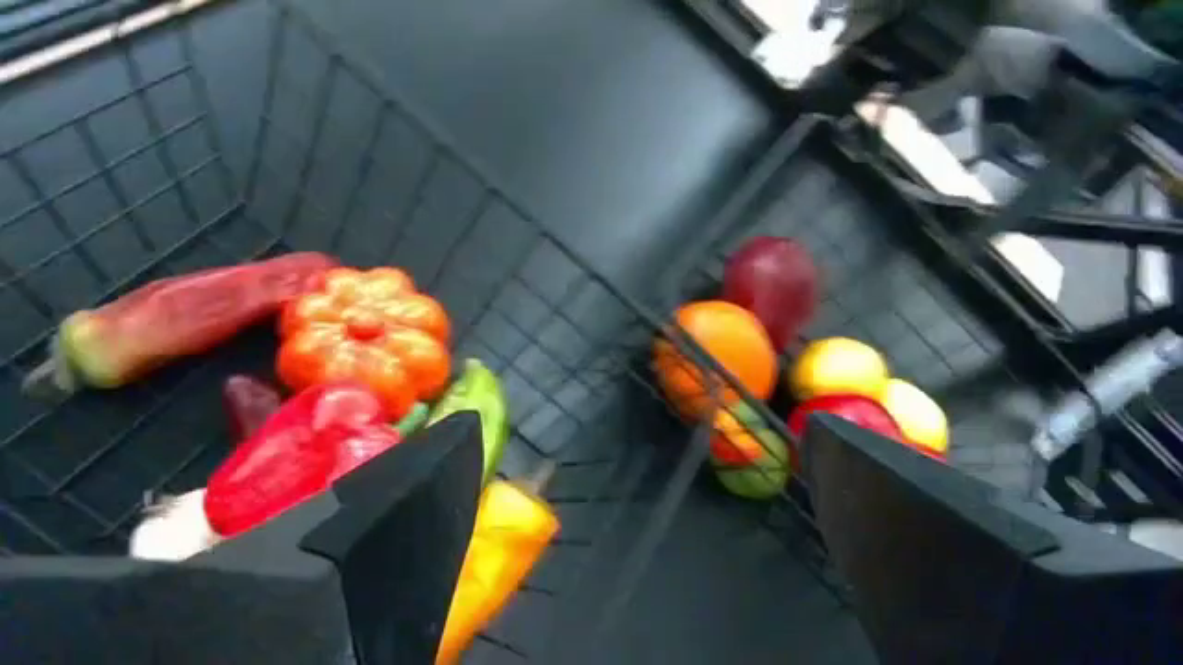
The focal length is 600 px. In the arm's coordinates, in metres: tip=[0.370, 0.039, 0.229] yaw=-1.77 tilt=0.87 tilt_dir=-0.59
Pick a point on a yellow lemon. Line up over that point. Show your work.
Yellow lemon: at (840, 368)
Spot straight below the gripper: (425, 554)
Error right in the image ≈ 0.258 m
Error up in the image ≈ 0.128 m
Image right, in the arm's axes = (cos(yaw), sin(yaw)) = (cos(-1.77), sin(-1.77)) = (-0.198, -0.980)
Image up, in the arm's axes = (-sin(yaw), cos(yaw)) = (0.980, -0.198)
Move = error right × image right + error up × image up = 0.258 × (-0.198, -0.980) + 0.128 × (0.980, -0.198) = (0.074, -0.278) m
New position = tip + move = (0.370, 0.039) + (0.074, -0.278) = (0.444, -0.239) m
Length of the move = √(0.074² + (-0.278)²) = 0.288 m
Already lined up (within 0.02 m)? 0.288 ≥ 0.02, so no
